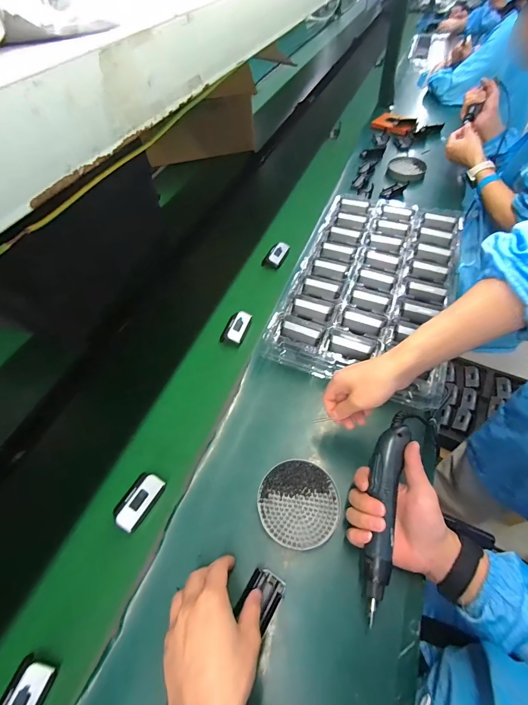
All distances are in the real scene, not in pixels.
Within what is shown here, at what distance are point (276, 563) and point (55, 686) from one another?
11.56 inches

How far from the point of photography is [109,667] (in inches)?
13.90

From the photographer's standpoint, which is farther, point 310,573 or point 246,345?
point 246,345

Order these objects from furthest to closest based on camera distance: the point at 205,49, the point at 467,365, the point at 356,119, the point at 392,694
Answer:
1. the point at 356,119
2. the point at 467,365
3. the point at 392,694
4. the point at 205,49

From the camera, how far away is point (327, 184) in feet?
3.129

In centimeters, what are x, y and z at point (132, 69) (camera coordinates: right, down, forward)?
(-8.8, -18.9, 20.9)

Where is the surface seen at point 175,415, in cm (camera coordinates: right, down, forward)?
(-15.6, 11.0, 54.9)

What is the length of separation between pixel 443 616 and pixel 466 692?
0.594 feet

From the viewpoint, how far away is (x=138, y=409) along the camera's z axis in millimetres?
747

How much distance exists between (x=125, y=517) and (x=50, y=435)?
0.808 feet

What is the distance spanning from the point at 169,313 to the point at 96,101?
0.674 meters

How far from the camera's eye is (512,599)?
1.097 feet

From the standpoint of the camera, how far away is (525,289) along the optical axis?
0.295 meters

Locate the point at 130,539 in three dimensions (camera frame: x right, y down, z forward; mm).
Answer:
(-200, 278, 464)

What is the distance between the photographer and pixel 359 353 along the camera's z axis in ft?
1.675

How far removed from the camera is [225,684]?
0.886ft

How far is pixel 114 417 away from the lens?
2.261 ft

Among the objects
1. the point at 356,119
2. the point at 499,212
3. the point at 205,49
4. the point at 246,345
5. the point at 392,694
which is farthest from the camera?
the point at 356,119

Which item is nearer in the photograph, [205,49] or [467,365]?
[205,49]

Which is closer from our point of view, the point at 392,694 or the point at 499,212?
the point at 392,694

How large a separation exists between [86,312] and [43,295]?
91 mm

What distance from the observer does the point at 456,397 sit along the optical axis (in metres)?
0.953

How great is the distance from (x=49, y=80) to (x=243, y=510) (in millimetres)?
479
